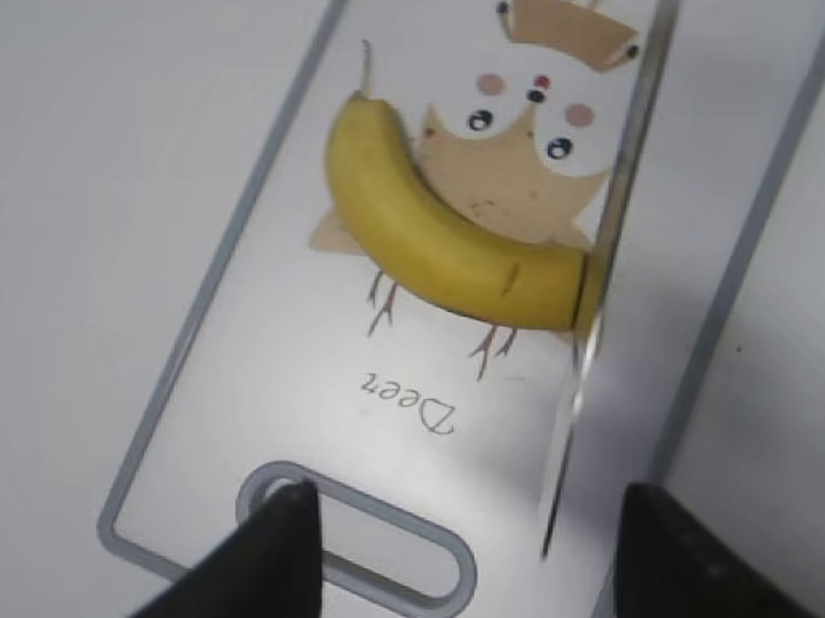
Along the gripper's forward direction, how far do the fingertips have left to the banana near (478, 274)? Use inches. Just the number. 8.1
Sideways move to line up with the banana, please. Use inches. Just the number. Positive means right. +0.3
